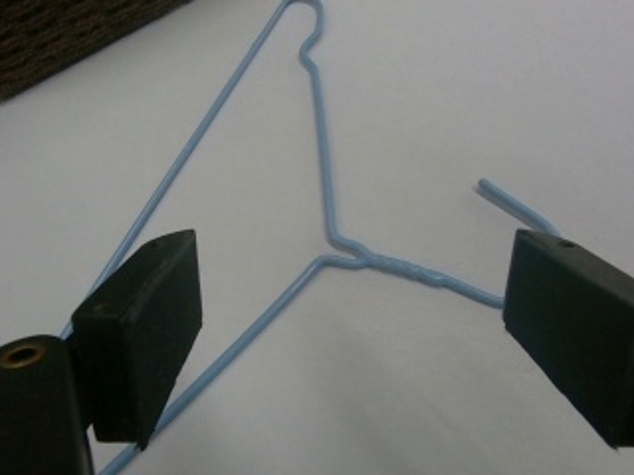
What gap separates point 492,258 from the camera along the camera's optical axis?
0.617ft

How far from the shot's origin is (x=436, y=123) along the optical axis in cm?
23.4

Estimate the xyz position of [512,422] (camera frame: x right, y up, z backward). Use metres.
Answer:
(0.069, -0.066, -0.153)

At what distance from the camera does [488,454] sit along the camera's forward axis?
0.149 m

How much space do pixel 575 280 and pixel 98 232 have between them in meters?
0.219

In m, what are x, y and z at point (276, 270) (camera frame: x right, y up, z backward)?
(-0.019, -0.015, -0.200)

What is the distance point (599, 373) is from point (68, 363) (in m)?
0.087

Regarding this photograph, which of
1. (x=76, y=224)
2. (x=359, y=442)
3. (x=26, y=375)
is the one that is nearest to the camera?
(x=26, y=375)

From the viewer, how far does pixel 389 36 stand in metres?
0.278

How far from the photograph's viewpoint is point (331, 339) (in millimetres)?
179

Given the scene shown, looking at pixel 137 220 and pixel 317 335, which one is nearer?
pixel 317 335

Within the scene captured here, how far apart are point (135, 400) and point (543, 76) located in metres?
0.261

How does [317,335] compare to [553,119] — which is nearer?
[317,335]

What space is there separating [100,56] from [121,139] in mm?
96

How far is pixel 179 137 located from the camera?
25.5 cm

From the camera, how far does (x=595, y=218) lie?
19.1cm

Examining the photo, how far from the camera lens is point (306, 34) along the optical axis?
29.2 cm
